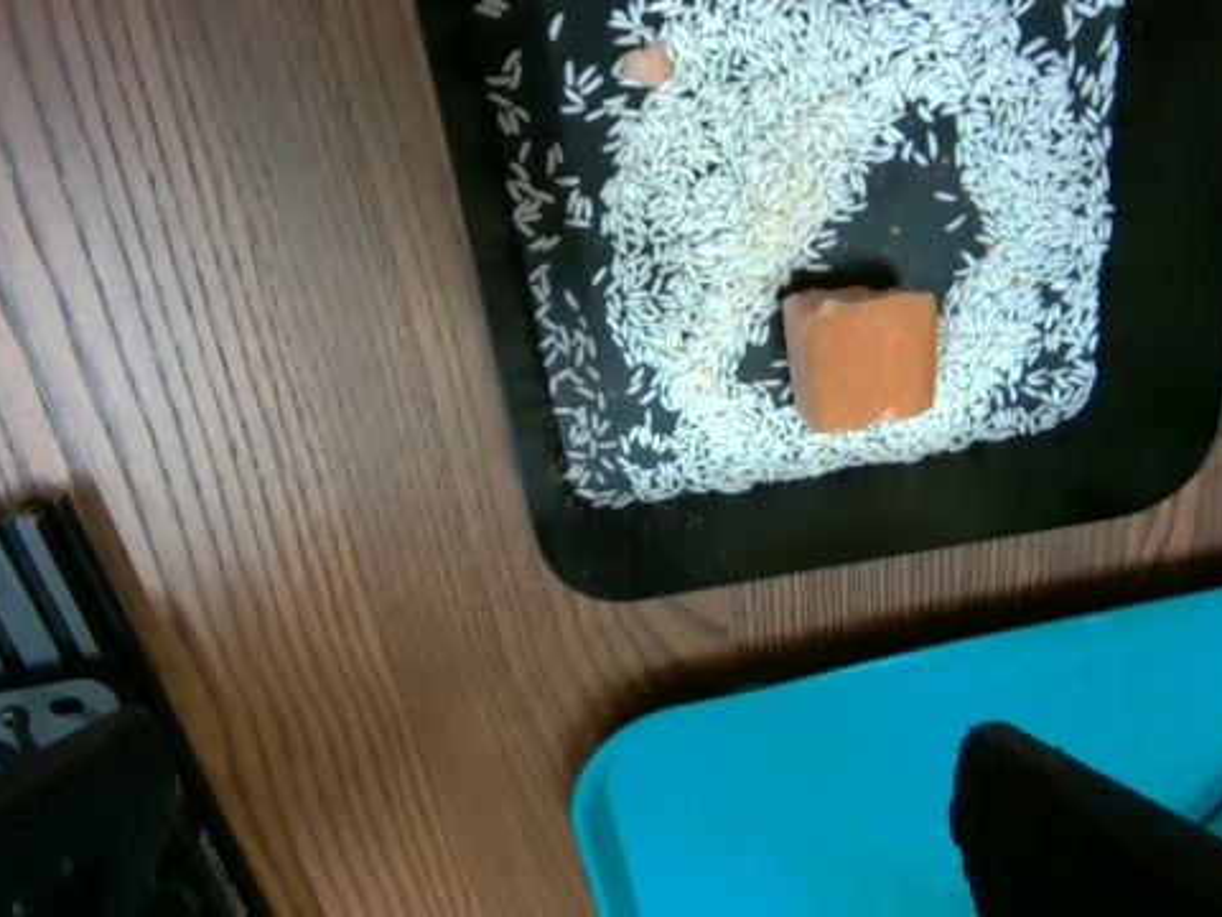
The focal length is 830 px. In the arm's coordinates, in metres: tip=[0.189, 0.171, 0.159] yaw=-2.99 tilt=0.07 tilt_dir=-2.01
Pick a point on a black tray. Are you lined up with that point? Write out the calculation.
Black tray: pixel (1085, 472)
Going straight down, the gripper lands at: (542, 363)
Offset right in the image ≈ 0.174 m
Offset up in the image ≈ -0.035 m
Image right, in the arm's axes = (cos(yaw), sin(yaw)) = (cos(-2.99), sin(-2.99)) = (-0.989, -0.151)
Image up, in the arm's axes = (-sin(yaw), cos(yaw)) = (0.151, -0.989)
Move = offset right × image right + offset up × image up = 0.174 × (-0.989, -0.151) + (-0.035) × (0.151, -0.989) = (-0.177, 0.008) m
Goal = tip + move = (0.189, 0.171) + (-0.177, 0.008) = (0.012, 0.179) m
Length of the move = √((-0.177)² + 0.008²) = 0.177 m
Lined up (within 0.02 m)? 0.177 ≥ 0.02, so no
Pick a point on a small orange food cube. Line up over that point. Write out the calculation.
Small orange food cube: pixel (859, 332)
Going straight down, the gripper lands at: (542, 363)
Offset right in the image ≈ 0.085 m
Offset up in the image ≈ 0.015 m
Image right, in the arm's axes = (cos(yaw), sin(yaw)) = (cos(-2.99), sin(-2.99)) = (-0.989, -0.151)
Image up, in the arm's axes = (-sin(yaw), cos(yaw)) = (0.151, -0.989)
Move = offset right × image right + offset up × image up = 0.085 × (-0.989, -0.151) + 0.015 × (0.151, -0.989) = (-0.082, -0.028) m
Goal = tip + move = (0.189, 0.171) + (-0.082, -0.028) = (0.107, 0.143) m
Length of the move = √((-0.082)² + (-0.028)²) = 0.087 m
Lined up before moving (within 0.02 m)? 0.087 ≥ 0.02, so no
